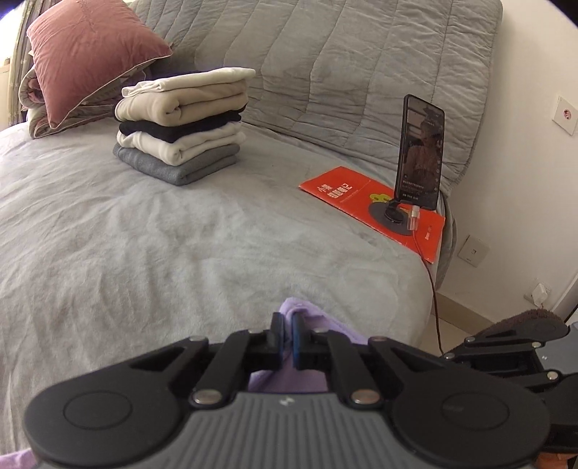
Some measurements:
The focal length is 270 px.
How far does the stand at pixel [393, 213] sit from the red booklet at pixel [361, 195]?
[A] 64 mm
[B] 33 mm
A

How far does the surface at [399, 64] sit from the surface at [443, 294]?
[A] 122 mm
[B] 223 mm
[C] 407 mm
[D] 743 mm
D

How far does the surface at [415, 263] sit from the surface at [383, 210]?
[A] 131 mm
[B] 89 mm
A

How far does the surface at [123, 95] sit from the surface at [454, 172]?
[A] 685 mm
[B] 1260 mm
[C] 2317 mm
A

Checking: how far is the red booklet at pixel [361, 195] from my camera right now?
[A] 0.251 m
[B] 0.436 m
B

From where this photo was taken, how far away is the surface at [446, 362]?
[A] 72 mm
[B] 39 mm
A

